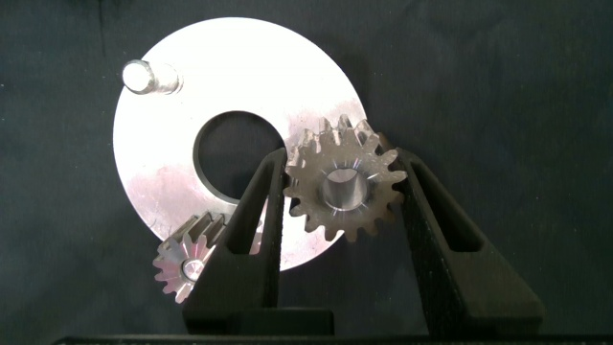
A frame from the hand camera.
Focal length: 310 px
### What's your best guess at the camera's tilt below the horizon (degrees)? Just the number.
74

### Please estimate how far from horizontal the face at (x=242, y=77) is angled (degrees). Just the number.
1

